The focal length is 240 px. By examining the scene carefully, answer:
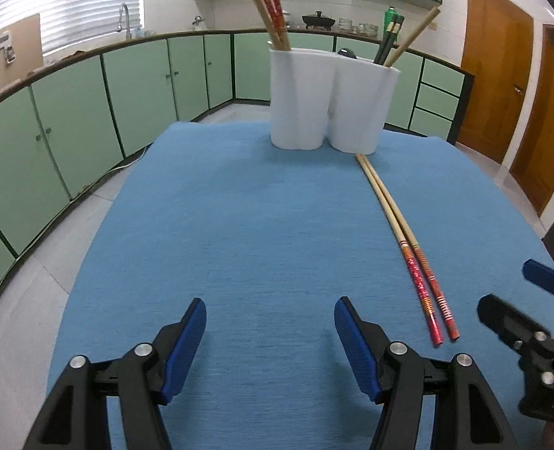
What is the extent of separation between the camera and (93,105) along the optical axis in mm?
872

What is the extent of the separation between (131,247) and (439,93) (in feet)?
7.139

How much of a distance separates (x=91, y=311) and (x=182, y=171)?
17.2cm

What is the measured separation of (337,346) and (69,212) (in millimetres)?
1410

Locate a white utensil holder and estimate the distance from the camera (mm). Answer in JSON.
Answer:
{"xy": [333, 100], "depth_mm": 247}

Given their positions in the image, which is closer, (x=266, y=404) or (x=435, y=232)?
(x=266, y=404)

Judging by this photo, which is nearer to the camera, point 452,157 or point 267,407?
point 267,407

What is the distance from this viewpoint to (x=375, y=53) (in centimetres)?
143.4

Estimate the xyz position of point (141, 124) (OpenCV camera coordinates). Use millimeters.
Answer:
(-827, -634, 1239)

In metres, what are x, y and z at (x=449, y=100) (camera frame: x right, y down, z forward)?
(1.396, -1.027, 1.397)

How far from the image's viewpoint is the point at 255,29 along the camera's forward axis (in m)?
1.611

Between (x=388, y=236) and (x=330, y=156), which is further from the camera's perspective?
(x=330, y=156)

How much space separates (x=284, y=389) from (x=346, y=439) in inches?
1.75

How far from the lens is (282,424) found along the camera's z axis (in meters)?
0.089

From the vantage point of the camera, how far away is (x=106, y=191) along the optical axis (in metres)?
1.073

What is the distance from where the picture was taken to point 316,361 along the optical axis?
11.5cm

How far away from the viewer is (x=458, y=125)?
148.8cm

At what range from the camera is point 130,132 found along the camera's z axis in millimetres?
1184
